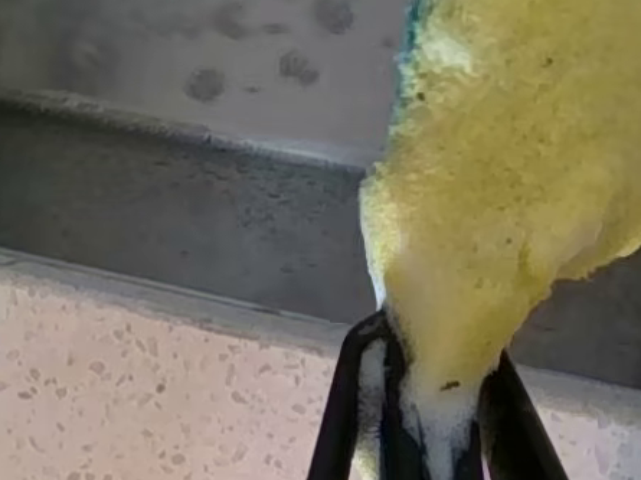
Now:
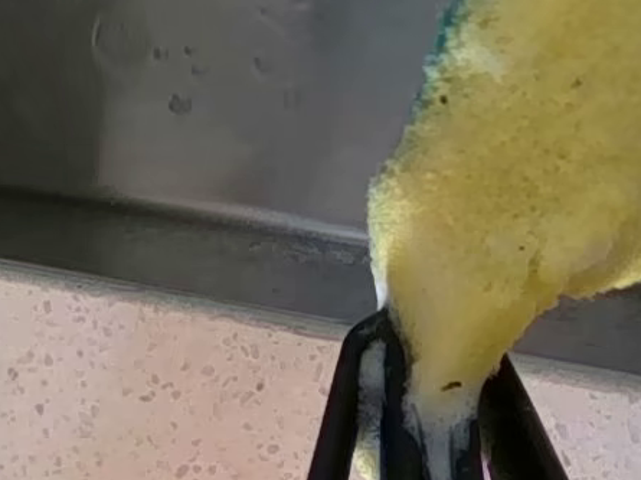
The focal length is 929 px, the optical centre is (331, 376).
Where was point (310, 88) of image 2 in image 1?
out of view
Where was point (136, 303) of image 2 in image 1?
[6, 281]
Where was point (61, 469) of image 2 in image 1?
out of view
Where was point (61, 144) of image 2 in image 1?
out of view
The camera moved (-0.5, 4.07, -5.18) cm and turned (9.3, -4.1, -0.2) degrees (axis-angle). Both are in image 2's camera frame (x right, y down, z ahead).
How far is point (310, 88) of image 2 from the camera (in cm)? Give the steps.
Match in image 1: out of view, so can't triangulate
Depth ≈ 49.5 cm
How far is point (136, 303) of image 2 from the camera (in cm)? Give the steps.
Match in image 1: (6, 281)
Lens distortion: small
Corrected for the turn = (6, 281) rotated by (-9.3, 4.1, 0.2) degrees = (80, 432)
Shift in y = 432 − 303 = 129 px
Pixels from centre = 432 − 376 = 56 px
Depth = (focal length × move down − pixels from centre × move ahead) / shift = (929 × 4.07 − 56 × (-5.18)) / 129 = (3781.03 − (-290.08)) / 129 = 4071.11 / 129 = 31.6 cm
